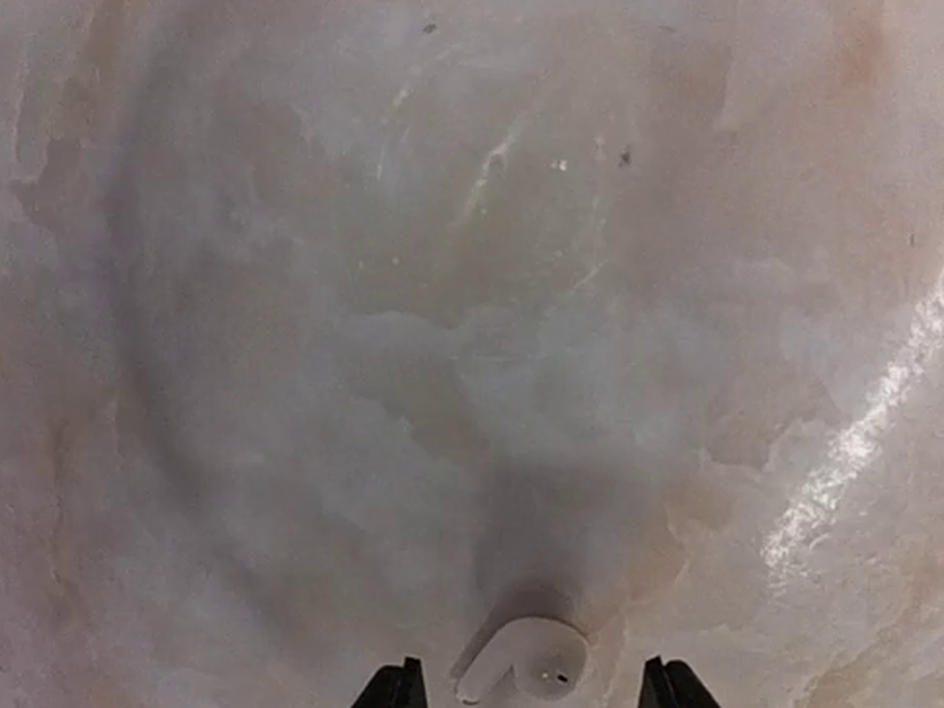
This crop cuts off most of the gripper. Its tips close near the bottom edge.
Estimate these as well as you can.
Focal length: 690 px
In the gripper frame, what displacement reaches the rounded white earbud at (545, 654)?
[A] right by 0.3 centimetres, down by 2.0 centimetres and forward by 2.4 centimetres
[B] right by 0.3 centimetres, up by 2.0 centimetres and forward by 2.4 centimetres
[A]

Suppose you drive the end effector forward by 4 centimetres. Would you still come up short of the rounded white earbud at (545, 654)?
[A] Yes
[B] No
[B]

